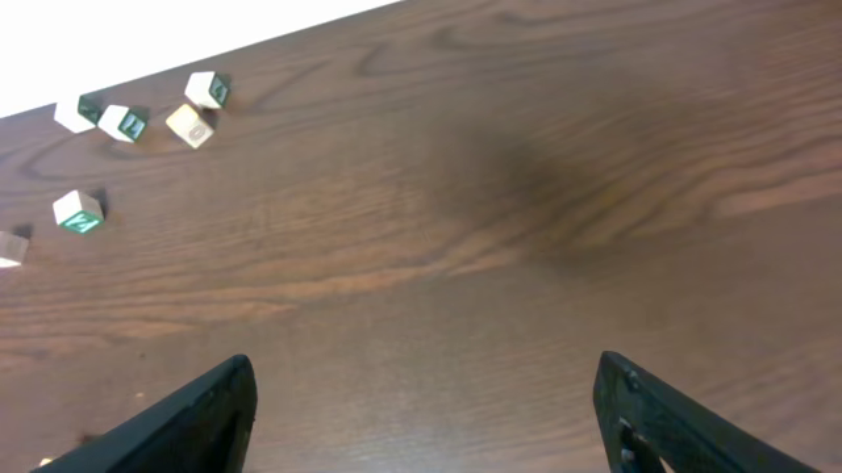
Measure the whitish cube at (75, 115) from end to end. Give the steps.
True size ≈ 4.3 cm
Opposite edges: (67, 128), (87, 98)
Apparent size = √((87 − 67)² + (128 − 98)²) = 36 px
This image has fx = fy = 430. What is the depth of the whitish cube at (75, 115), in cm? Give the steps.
Distance = focal length × true size / apparent size = 430 × 4.3 / 36 = 51.4 cm
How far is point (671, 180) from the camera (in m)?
0.365
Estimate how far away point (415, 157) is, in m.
0.425
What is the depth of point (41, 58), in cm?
49.8
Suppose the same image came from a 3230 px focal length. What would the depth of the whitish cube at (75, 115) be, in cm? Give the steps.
Distance = focal length × true size / apparent size = 3230 × 4.3 / 36 = 385.8 cm
